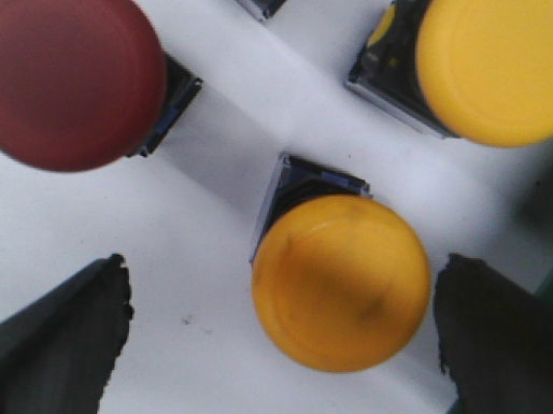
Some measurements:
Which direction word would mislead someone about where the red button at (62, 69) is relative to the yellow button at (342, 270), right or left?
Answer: Right
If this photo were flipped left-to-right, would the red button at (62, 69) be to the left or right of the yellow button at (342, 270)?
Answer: Right
